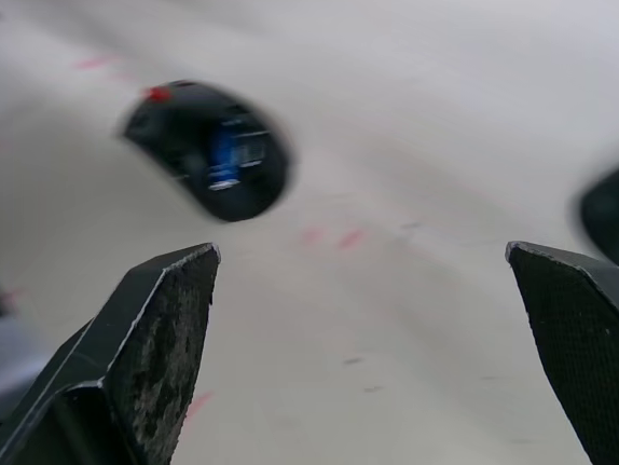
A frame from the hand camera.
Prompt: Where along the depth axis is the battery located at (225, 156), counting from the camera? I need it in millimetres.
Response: 213 millimetres

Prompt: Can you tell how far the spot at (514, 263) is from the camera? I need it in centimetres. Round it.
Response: 10 centimetres

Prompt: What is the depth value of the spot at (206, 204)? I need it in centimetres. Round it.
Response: 21 centimetres

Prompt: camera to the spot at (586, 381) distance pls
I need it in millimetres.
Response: 70 millimetres

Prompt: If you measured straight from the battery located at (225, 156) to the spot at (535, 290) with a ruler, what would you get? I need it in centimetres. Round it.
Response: 16 centimetres

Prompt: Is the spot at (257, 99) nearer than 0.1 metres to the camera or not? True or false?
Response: false

